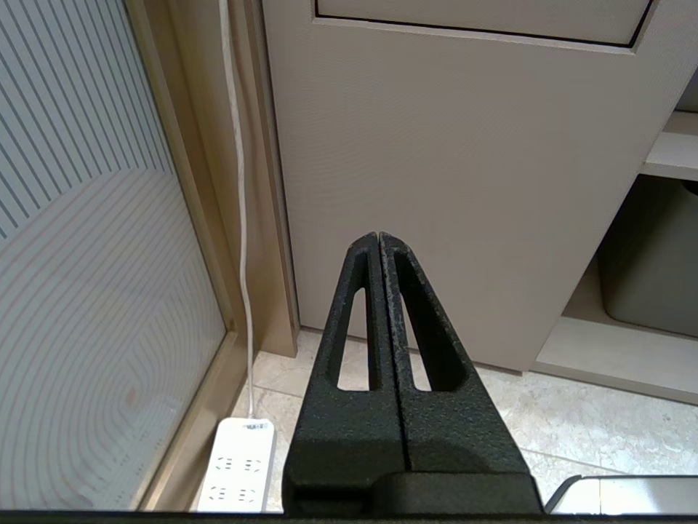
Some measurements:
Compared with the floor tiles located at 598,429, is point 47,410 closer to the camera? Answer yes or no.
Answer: yes
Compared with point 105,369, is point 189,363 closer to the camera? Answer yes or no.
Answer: no
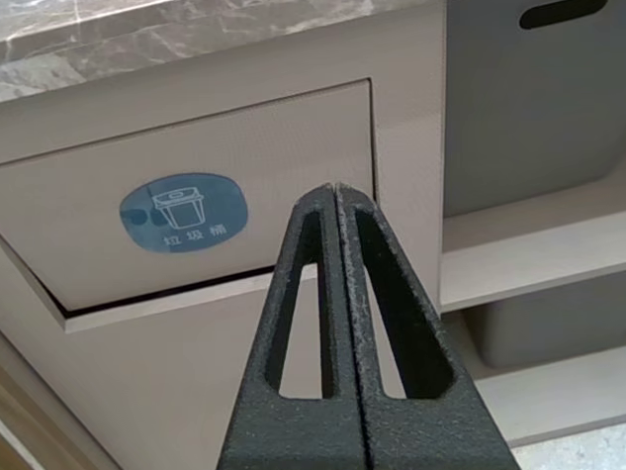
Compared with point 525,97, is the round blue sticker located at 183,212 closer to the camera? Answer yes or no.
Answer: yes
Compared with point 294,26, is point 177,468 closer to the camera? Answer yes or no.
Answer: no
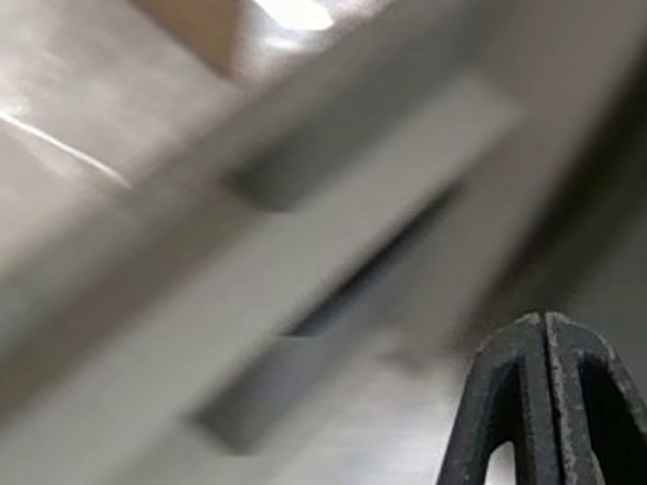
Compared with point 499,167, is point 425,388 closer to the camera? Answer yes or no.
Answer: no
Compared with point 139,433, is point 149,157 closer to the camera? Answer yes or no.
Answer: yes
